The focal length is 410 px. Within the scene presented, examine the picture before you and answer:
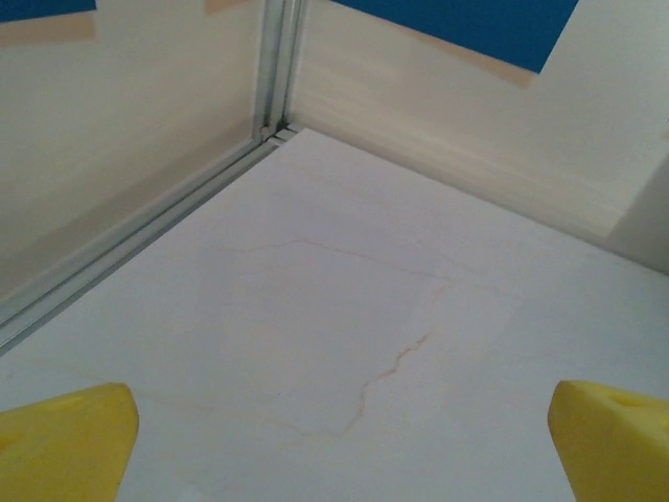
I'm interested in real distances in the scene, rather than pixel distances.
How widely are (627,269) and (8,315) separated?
51.6 centimetres

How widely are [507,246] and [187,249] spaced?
29.1 cm

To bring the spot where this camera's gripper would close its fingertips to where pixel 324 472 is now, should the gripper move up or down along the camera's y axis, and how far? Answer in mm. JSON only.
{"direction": "down", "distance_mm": 78}

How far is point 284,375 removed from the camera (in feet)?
0.800

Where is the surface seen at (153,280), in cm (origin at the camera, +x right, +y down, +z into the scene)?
(-12.2, 2.0, 27.4)

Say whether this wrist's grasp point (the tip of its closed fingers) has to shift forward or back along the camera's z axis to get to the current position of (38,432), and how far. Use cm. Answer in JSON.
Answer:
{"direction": "back", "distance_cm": 2.0}

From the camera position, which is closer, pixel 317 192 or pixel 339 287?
pixel 339 287

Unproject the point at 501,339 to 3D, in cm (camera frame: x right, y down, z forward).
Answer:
(12.3, 6.6, 30.4)

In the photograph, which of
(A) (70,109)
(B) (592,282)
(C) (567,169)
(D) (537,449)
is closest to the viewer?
(D) (537,449)

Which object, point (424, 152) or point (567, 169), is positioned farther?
point (424, 152)

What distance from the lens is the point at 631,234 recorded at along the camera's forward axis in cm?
44.2

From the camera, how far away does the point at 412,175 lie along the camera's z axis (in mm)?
463

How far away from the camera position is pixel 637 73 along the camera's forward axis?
1.202 ft

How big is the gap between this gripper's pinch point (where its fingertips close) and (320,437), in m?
0.144

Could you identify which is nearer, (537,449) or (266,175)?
(537,449)

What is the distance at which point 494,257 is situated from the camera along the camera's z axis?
1.240ft

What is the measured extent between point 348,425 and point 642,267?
1.226 feet

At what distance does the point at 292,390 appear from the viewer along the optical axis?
237 mm

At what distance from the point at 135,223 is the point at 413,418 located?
0.798ft

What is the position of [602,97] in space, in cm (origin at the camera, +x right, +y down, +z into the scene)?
(25.4, -14.5, 38.5)

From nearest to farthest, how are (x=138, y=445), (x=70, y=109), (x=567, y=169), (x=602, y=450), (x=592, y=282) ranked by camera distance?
(x=602, y=450), (x=138, y=445), (x=70, y=109), (x=592, y=282), (x=567, y=169)

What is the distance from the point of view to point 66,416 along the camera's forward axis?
78mm

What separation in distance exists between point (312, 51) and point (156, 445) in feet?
1.387

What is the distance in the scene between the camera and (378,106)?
1.545 ft

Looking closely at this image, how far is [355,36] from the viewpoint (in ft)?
1.443

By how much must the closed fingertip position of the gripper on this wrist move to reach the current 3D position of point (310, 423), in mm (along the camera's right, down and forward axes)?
(-15, 60, 132)

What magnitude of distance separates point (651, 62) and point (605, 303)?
216mm
